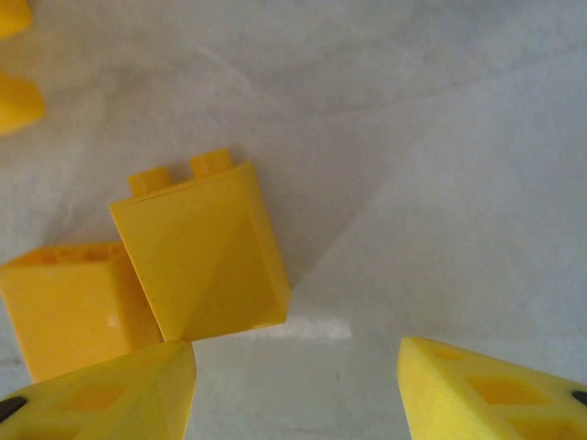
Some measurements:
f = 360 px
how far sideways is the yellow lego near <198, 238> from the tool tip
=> I'd say 22 millimetres to the left.
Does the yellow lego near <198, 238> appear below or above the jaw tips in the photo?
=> In the photo, the yellow lego near <198, 238> is above the jaw tips.
